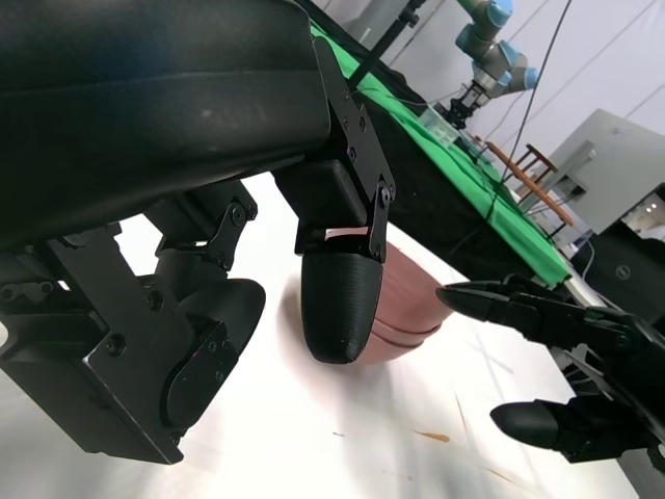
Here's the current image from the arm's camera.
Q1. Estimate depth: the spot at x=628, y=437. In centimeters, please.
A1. 23.5 cm

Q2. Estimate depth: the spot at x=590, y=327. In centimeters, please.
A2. 22.3 cm

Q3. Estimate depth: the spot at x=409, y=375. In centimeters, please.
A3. 39.1 cm

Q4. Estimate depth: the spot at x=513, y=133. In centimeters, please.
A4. 211.2 cm

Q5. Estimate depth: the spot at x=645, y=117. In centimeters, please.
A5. 215.1 cm

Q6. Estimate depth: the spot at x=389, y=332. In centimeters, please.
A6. 29.5 cm

